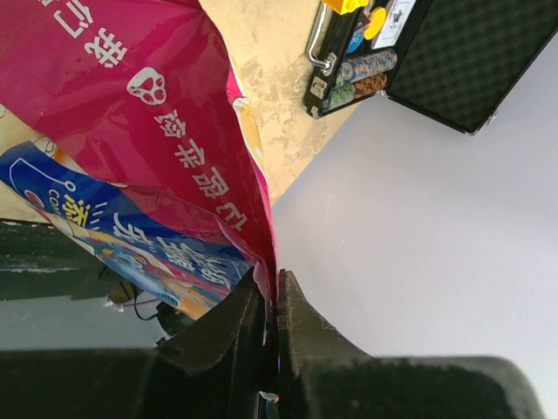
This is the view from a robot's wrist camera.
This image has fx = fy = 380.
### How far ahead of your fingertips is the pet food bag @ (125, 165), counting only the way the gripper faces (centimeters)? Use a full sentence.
Along the tool axis, the pet food bag @ (125, 165) sits beyond the tool tip by 3.3 cm.

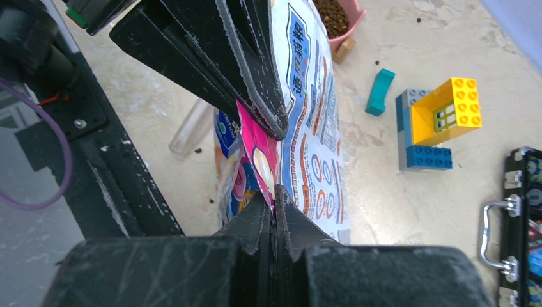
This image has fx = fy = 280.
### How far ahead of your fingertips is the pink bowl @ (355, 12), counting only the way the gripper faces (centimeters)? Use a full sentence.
Along the tool axis, the pink bowl @ (355, 12) sits beyond the tool tip by 39.5 cm.

